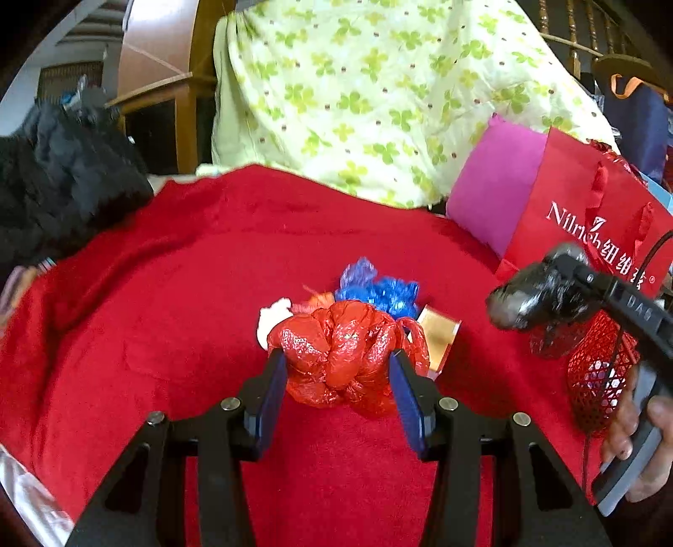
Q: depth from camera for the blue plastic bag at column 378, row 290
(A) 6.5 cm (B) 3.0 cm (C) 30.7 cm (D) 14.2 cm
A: (C)
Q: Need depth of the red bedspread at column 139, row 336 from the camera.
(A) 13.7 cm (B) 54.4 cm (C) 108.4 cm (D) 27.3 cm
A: (D)
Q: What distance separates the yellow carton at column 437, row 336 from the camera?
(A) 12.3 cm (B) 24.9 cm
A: (B)
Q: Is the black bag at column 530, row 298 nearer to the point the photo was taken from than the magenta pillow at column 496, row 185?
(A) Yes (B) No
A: (A)
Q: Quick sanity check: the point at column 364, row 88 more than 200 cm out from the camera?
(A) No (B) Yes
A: (A)
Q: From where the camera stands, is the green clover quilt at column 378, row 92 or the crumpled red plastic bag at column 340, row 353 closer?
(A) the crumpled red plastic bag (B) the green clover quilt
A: (A)
